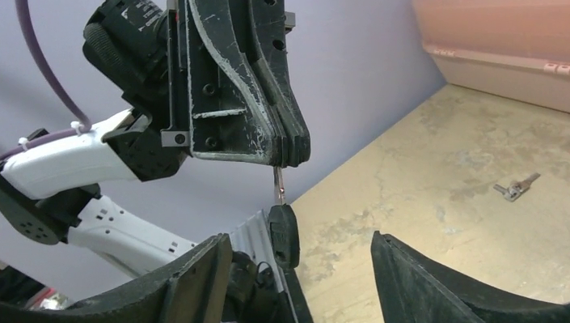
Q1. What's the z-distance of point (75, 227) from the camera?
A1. 46.5 cm.

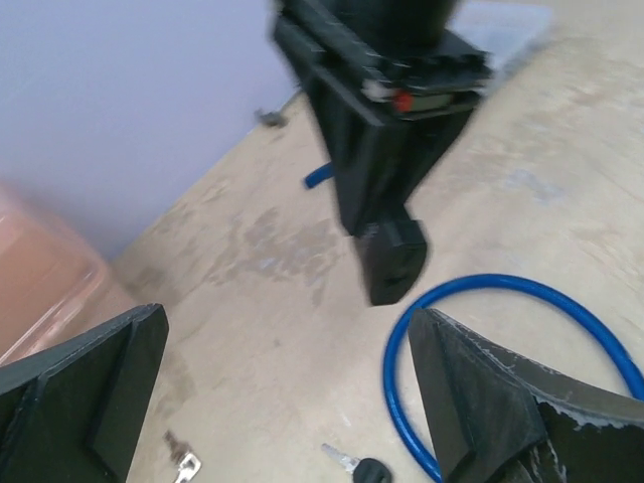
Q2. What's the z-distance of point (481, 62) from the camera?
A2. 21.4 cm.

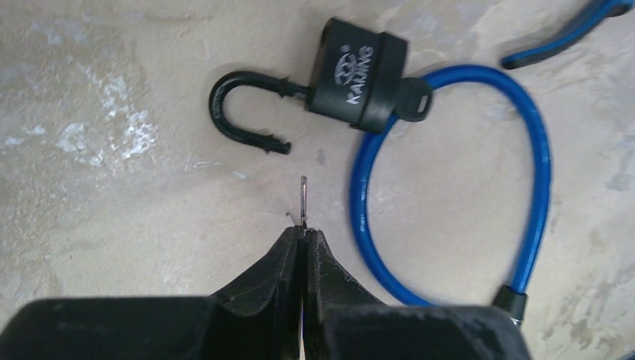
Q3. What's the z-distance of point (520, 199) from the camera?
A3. 27.5 cm.

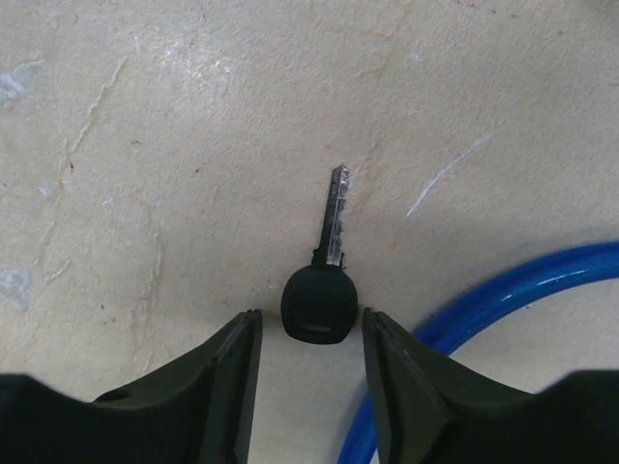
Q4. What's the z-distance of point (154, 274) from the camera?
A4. 15.3 cm.

